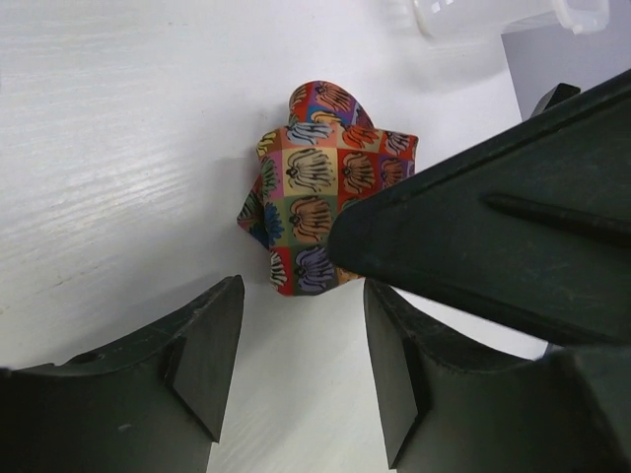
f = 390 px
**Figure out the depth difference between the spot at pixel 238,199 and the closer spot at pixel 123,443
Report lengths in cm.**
Around 11.7 cm.

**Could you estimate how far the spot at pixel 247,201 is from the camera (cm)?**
Around 17.6 cm.

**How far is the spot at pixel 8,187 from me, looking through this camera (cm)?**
Around 12.0 cm.

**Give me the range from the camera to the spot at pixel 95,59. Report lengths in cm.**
Around 14.3 cm.

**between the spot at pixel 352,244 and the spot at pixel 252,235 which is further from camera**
The spot at pixel 252,235.

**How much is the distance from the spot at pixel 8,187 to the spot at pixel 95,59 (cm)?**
Around 5.7 cm.

